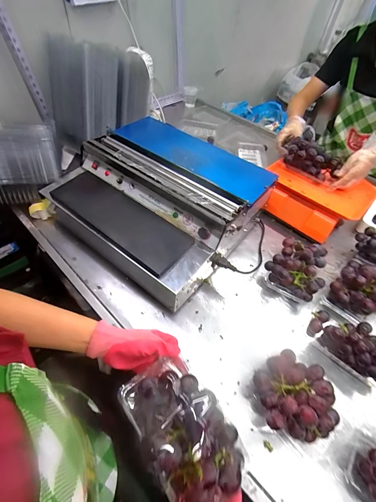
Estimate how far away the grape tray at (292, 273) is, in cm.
64.1
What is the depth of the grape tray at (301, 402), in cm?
45.8
